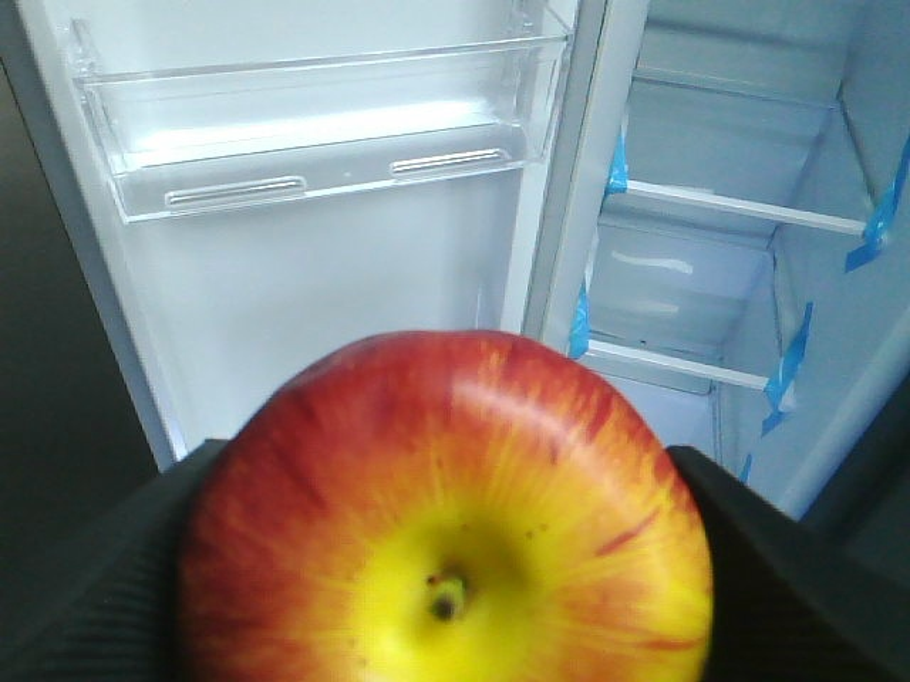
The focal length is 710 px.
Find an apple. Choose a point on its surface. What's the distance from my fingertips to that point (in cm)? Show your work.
Where the fingertips would meet: pixel (458, 497), depth ≈ 12.0 cm
Apple: pixel (447, 505), depth ≈ 8.7 cm
Forward = object depth − fingertip depth = 8.7 − 12.0 = -3.3 cm
Right of the fingertips ≈ -0.1 cm
Down from the fingertips ≈ -0.7 cm
Total distance = √(forward² + right² + down²) = √((-3.3)² + (-0.1)² + (-0.7)²) = 3.4 cm
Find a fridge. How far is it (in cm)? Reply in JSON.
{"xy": [651, 188], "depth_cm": 76.1}
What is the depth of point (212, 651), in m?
0.062
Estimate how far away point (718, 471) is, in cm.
10.9
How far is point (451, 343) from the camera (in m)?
0.096
